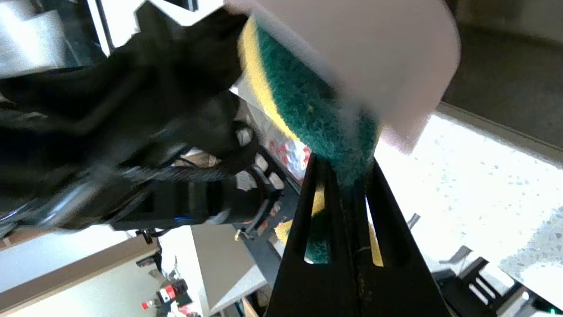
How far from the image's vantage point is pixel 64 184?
21.6 cm

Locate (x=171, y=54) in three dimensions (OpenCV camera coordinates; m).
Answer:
(-0.059, -0.055, 0.198)

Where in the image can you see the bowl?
(350,35)

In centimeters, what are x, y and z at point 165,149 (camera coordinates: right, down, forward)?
(-6.0, -0.5, 19.2)

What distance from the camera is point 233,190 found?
0.538 metres

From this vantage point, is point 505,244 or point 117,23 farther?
point 117,23

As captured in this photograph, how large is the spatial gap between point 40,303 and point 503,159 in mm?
3981

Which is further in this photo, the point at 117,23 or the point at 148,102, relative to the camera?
the point at 117,23

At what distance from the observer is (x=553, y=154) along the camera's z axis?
8.28 inches

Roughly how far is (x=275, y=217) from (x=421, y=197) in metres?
0.314

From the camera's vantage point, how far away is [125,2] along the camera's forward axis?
90.3 centimetres

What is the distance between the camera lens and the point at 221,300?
167.4 cm

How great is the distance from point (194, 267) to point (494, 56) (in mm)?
1473

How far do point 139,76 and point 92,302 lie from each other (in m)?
3.960

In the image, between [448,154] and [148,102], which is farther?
[448,154]

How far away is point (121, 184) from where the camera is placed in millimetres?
224

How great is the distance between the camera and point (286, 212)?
22.32 inches

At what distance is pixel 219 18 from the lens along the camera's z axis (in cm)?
19.7
